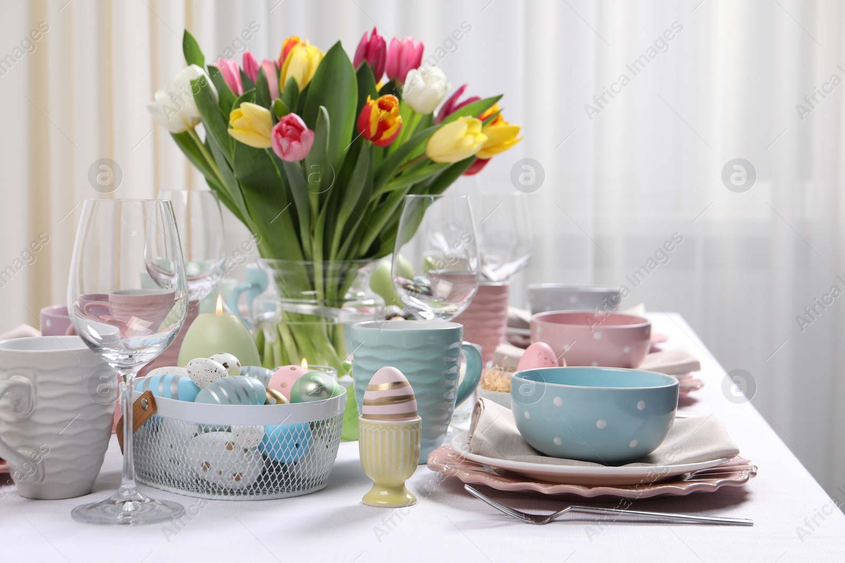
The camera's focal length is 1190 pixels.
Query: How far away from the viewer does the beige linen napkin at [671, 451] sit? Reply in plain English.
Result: The camera is separated from the beige linen napkin at [671, 451] by 96.0 cm.
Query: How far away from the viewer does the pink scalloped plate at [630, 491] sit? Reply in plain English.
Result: The camera is separated from the pink scalloped plate at [630, 491] by 87.9 cm.
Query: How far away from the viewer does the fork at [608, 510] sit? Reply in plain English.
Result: The camera is separated from the fork at [608, 510] by 87.4 cm.
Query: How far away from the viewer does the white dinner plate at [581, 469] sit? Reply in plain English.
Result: The camera is separated from the white dinner plate at [581, 469] by 88.6 cm.
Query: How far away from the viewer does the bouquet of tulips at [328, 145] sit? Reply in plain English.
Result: The camera is separated from the bouquet of tulips at [328, 145] by 117.6 cm.
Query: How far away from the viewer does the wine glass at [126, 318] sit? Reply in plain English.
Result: The camera is separated from the wine glass at [126, 318] by 86.4 cm.
